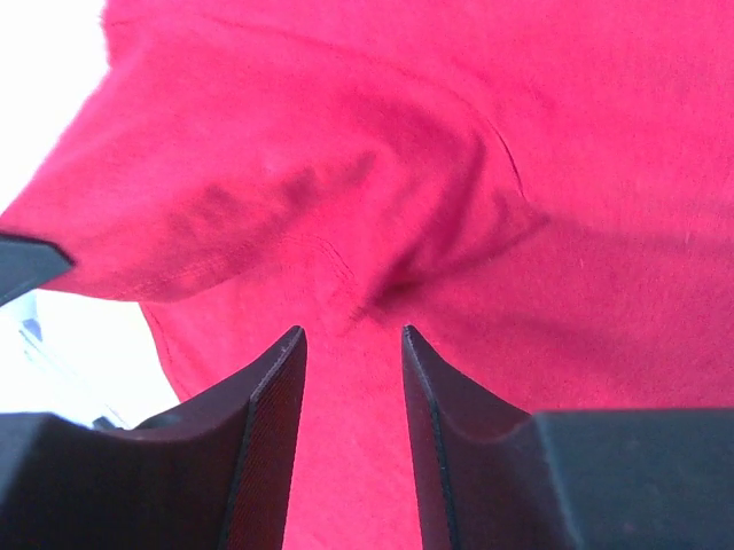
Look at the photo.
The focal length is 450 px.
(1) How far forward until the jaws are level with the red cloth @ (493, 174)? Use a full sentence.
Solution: In the pointing direction, the distance still to close between the jaws and the red cloth @ (493, 174) is 1.6 inches.
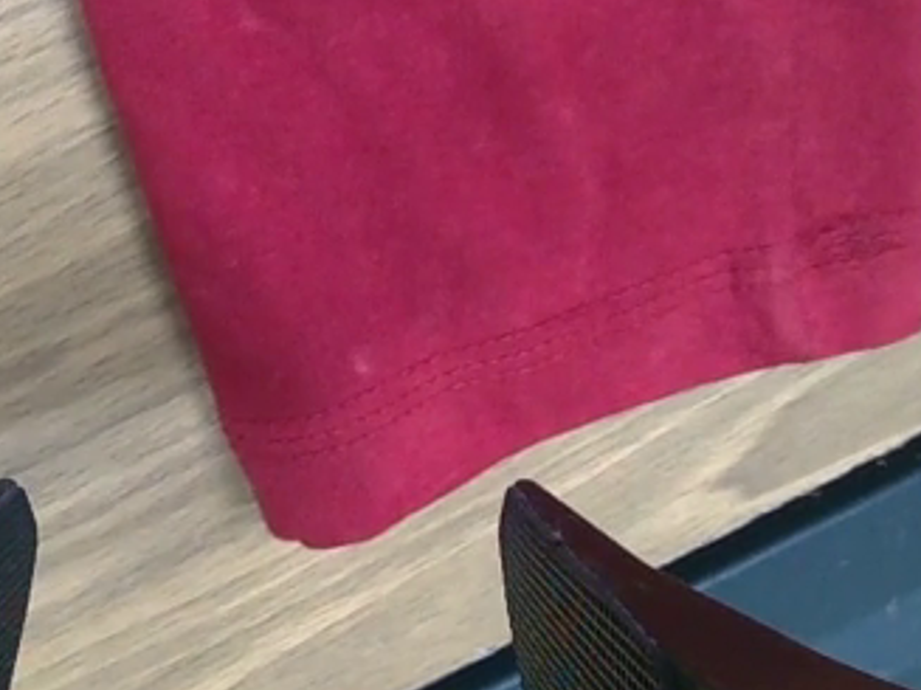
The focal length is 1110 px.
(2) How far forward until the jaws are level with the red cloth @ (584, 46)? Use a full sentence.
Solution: In the pointing direction, the distance still to close between the jaws and the red cloth @ (584, 46) is 2.7 inches.
